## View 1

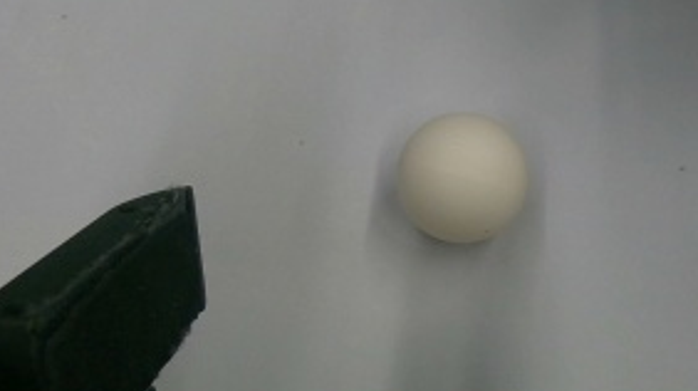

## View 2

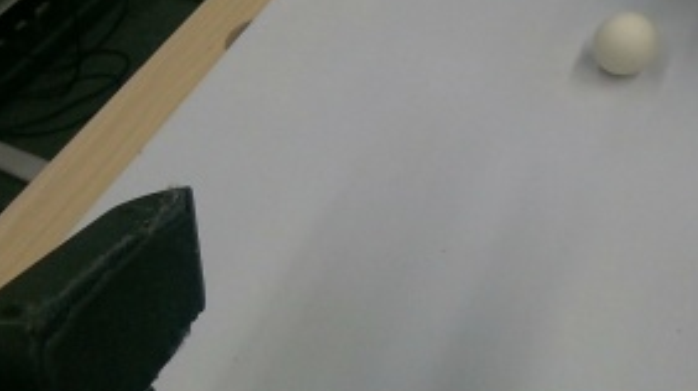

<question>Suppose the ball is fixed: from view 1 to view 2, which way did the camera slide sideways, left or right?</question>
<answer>left</answer>
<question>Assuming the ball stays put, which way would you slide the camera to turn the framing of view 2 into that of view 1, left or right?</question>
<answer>right</answer>
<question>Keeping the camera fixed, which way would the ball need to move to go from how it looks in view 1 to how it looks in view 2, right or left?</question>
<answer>right</answer>
